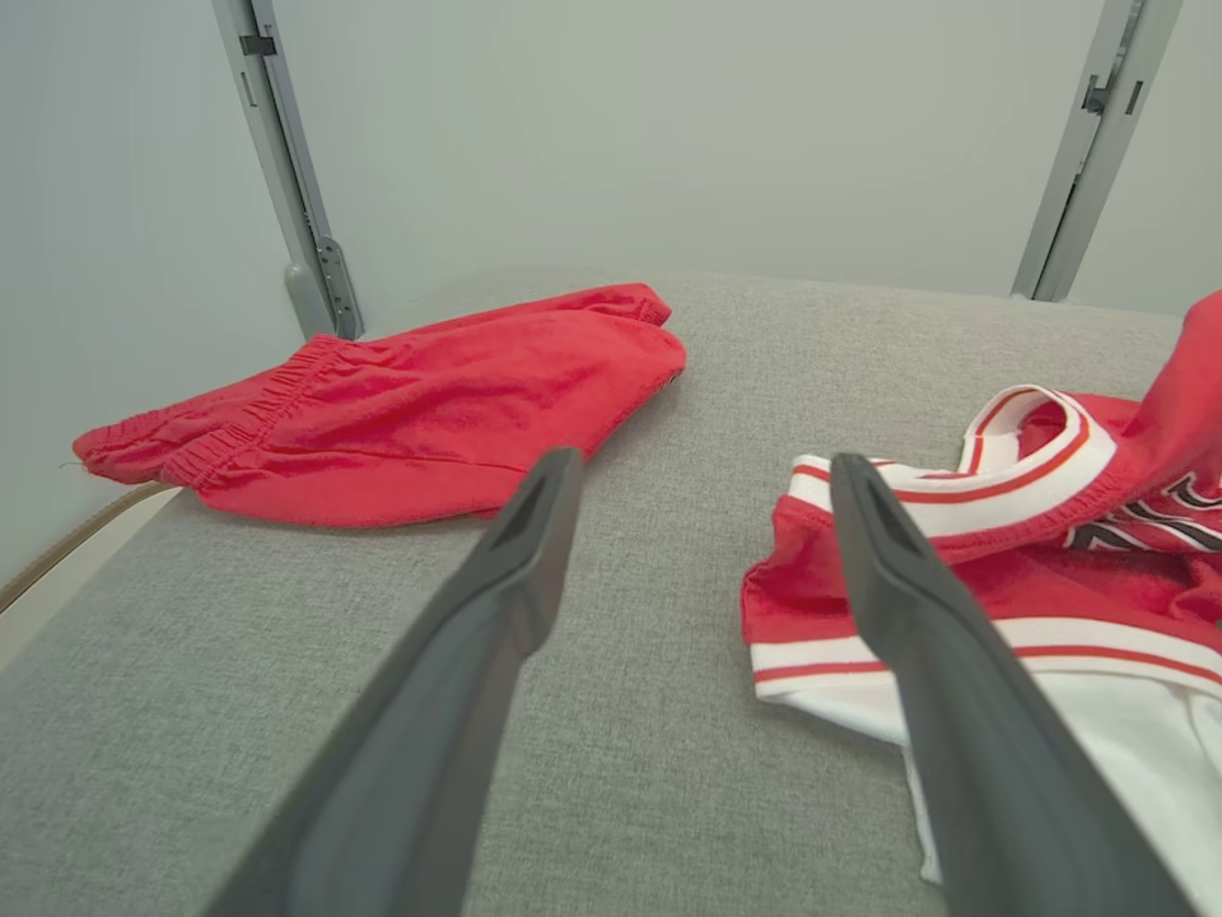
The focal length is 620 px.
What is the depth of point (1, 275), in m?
0.448
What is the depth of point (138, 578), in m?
0.245
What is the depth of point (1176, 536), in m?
0.217
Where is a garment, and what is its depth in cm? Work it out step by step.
Position in the image: (388, 431)
Edges: (101, 475), (672, 377)
Apparent span = √((672 - 101)² + (475 - 377)²) = 579 px
Actual span ≈ 28.3 cm
Distance = focal length · actual span / apparent span = 620 · 28.3 / 579 = 30.3 cm
